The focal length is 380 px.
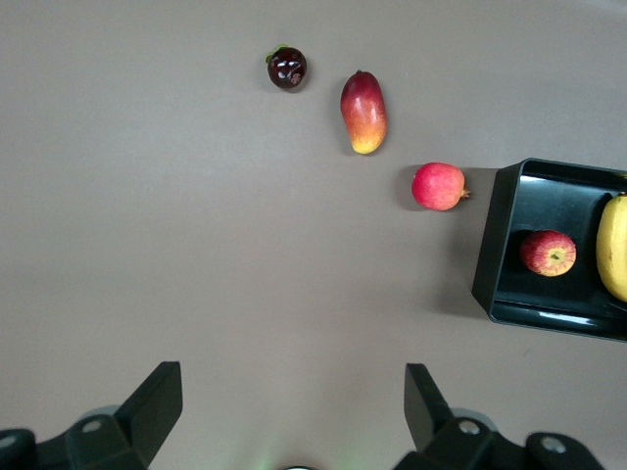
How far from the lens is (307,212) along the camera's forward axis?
64.9 cm

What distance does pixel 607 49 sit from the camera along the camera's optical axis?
59.0 centimetres

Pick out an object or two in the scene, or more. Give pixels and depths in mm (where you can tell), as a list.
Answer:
- apple (549, 253): 572 mm
- box (499, 245): 562 mm
- banana (613, 247)

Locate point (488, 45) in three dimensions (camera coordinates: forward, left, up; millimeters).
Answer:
(597, -272, 308)

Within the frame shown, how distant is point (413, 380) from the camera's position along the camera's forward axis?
136 mm

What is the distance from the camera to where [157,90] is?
2.076ft

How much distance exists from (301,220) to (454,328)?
328 mm

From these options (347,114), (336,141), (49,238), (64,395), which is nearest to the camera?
(347,114)

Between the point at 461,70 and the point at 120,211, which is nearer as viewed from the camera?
the point at 461,70

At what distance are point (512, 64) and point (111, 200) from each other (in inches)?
27.91

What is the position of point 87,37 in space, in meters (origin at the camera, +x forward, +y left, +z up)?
(0.626, 0.381, 0.336)

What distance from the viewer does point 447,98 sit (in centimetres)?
61.2

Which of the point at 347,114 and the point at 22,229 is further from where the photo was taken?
the point at 22,229

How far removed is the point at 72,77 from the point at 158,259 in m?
0.339

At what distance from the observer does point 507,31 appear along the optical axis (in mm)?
593

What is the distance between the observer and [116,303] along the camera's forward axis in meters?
0.691

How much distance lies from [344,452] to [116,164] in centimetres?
66.9

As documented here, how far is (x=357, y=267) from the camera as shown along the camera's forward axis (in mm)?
659
